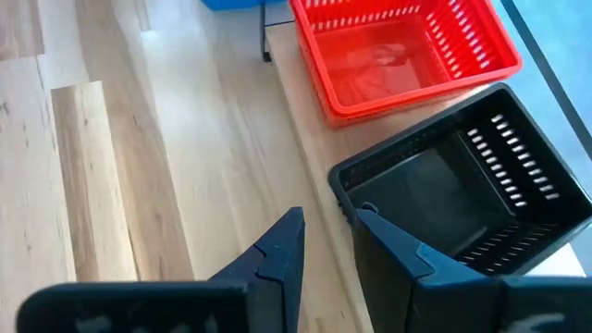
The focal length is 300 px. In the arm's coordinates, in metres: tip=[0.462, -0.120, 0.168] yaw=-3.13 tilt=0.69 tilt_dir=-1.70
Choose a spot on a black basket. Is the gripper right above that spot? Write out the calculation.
Black basket: at (465, 179)
Where the gripper would land: (291, 248)
Gap right in the picture ≈ 0.153 m
Gap up in the picture ≈ 0.057 m
Picture right, in the arm's axes = (cos(yaw), sin(yaw)) = (cos(-3.13), sin(-3.13)) = (-1.000, -0.012)
Picture up, in the arm's axes = (-sin(yaw), cos(yaw)) = (0.012, -1.000)
Move = gap right × picture right + gap up × picture up = 0.153 × (-1.000, -0.012) + 0.057 × (0.012, -1.000) = (-0.152, -0.059) m
Target = tip + move = (0.462, -0.120) + (-0.152, -0.059) = (0.310, -0.179) m
Distance to move = √((-0.152)² + (-0.059)²) = 0.163 m
Lined up (within 0.02 m)? 0.163 ≥ 0.02, so no
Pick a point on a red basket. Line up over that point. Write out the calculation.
Red basket: at (398, 52)
Where the gripper would land: (291, 248)
Gap right in the picture ≈ 0.106 m
Gap up in the picture ≈ 0.195 m
Picture right, in the arm's axes = (cos(yaw), sin(yaw)) = (cos(-3.13), sin(-3.13)) = (-1.000, -0.012)
Picture up, in the arm's axes = (-sin(yaw), cos(yaw)) = (0.012, -1.000)
Move = gap right × picture right + gap up × picture up = 0.106 × (-1.000, -0.012) + 0.195 × (0.012, -1.000) = (-0.104, -0.196) m
Target = tip + move = (0.462, -0.120) + (-0.104, -0.196) = (0.358, -0.316) m
Distance to move = √((-0.104)² + (-0.196)²) = 0.222 m
Lined up to begin with (within 0.02 m)? 0.222 ≥ 0.02, so no
